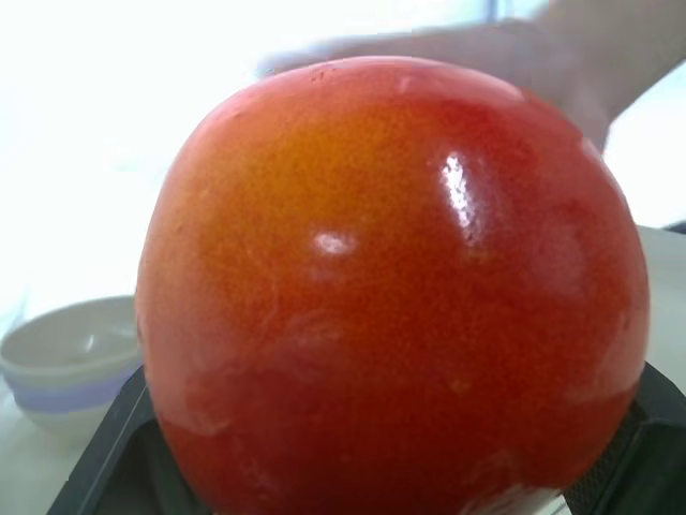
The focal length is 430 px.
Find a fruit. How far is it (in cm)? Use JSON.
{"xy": [398, 290], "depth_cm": 5.1}
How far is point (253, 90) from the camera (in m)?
0.061
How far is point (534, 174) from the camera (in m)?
0.053
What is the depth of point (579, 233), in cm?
5.4
